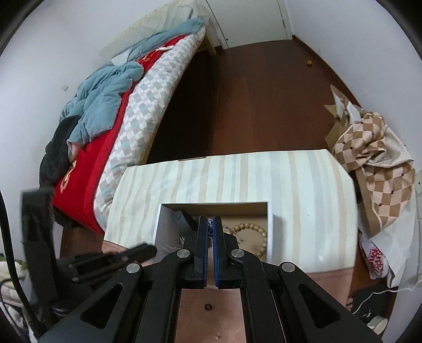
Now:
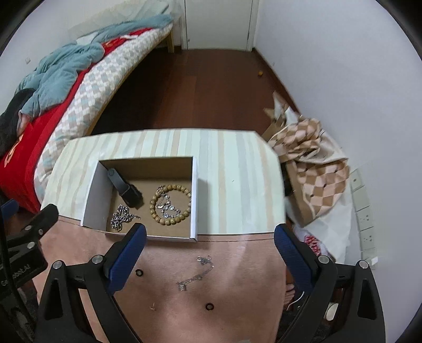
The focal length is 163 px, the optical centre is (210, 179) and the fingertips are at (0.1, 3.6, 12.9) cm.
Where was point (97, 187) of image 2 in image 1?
[163, 228]
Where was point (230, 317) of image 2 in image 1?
out of view
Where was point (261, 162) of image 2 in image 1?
[337, 189]
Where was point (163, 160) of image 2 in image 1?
[235, 205]
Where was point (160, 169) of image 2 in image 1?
[231, 209]
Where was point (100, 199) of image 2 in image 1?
[168, 240]
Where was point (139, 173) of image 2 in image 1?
[208, 212]
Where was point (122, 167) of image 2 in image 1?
[189, 208]
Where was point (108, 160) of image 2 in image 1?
[173, 204]
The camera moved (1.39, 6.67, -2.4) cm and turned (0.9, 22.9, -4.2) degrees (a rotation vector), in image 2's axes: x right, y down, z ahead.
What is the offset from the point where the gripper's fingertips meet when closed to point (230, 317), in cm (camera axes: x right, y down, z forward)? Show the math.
In image 1: out of view, so can't triangulate
Depth by eye ≈ 19.1 cm
Right of the camera ≈ 3.3 cm
Down from the camera ≈ 22.1 cm
From the fingertips = (right, down, depth) − fingertips = (3.3, 22.1, 19.1) − (0.1, 3.6, 12.9) = (3.2, 18.5, 6.2) cm
Between the fingers? no
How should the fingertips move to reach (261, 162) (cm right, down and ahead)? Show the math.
In image 1: (337, 189)
Lens distortion: too large to triangulate
Depth by eye ≈ 30.7 cm
Right of the camera ≈ 10.1 cm
Down from the camera ≈ -3.4 cm
From the fingertips = (right, down, depth) − fingertips = (10.1, -3.4, 30.7) − (0.1, 3.6, 12.9) = (10.0, -7.0, 17.8) cm
Between the fingers? no
